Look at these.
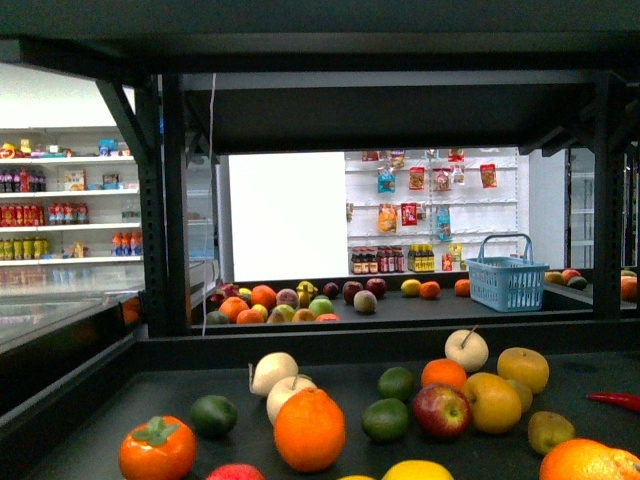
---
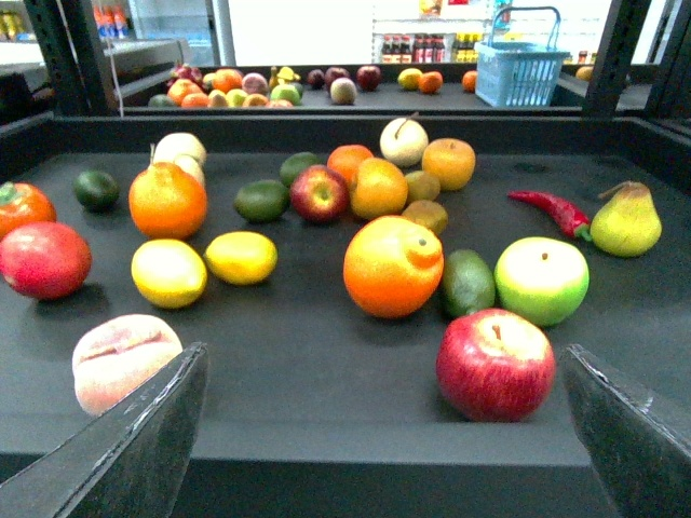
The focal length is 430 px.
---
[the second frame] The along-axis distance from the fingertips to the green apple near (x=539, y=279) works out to 255 mm.
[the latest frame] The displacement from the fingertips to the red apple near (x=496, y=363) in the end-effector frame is 91 mm to the right, 129 mm down and 137 mm forward.
